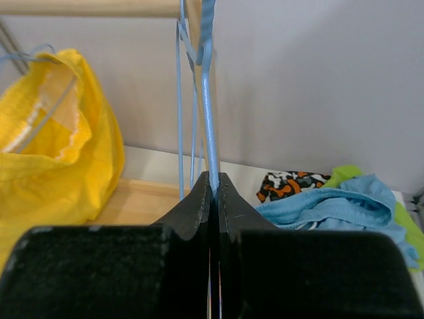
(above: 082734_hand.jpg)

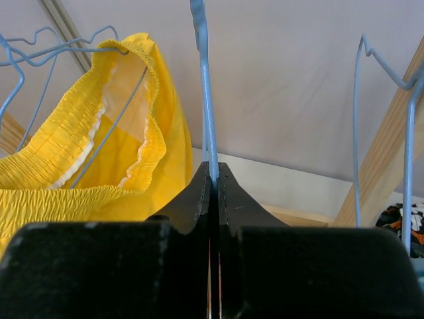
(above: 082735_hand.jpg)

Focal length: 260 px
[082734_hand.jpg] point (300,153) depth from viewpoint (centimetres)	72
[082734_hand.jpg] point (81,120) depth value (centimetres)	53
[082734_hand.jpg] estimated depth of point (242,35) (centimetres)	53
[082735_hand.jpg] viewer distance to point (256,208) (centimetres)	9
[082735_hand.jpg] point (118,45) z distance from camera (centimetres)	34
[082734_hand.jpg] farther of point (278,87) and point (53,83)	point (278,87)
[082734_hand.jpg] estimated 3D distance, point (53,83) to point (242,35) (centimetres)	39
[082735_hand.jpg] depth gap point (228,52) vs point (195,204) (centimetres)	39
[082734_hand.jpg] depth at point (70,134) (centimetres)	54
